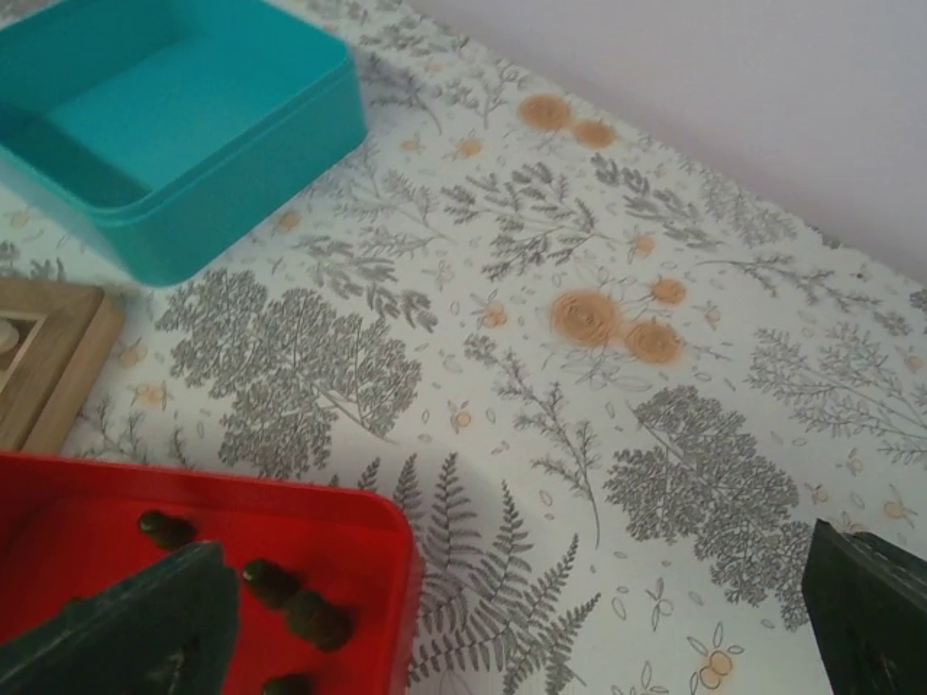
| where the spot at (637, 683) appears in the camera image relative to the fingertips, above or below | below |
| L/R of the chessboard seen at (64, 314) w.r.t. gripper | left |
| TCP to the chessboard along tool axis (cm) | 21.0 |
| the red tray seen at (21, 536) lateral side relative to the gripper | left |
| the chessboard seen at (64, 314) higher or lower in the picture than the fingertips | higher |
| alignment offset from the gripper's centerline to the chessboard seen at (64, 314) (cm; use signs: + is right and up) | (-23.8, -4.4) |
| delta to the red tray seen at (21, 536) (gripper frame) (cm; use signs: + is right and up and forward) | (-22.7, -11.9, 13.4) |
